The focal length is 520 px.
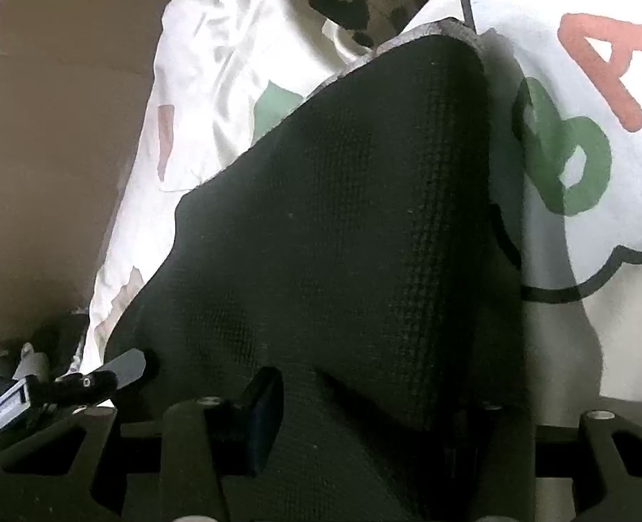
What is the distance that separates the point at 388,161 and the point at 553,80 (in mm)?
64

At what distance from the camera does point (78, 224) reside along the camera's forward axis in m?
0.762

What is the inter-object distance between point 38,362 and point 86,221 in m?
0.304

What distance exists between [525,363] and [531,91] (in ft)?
0.278

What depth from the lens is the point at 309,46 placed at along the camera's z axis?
9.44 inches

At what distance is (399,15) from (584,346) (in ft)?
0.480

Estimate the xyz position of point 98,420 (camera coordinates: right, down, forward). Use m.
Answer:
(-0.040, 0.028, 0.083)

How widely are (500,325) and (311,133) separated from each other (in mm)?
83

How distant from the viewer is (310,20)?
25.0 cm

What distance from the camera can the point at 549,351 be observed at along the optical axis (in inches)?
5.33

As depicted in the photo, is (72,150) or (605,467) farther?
(72,150)

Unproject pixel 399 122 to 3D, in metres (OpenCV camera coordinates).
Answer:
(0.021, -0.037, 0.132)

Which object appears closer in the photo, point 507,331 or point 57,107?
point 507,331

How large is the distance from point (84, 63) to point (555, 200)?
21.86 inches

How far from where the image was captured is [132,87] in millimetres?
572

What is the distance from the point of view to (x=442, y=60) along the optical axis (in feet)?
0.421

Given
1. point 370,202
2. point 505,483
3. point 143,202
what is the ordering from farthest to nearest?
point 143,202 → point 370,202 → point 505,483

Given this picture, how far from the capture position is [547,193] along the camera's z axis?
141mm

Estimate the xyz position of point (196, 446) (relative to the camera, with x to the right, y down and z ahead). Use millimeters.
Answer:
(-20, 30, 77)

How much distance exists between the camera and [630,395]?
0.383 ft

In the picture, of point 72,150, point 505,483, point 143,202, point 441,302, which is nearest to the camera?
point 505,483

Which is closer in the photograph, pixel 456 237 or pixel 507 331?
pixel 456 237

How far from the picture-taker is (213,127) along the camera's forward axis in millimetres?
339
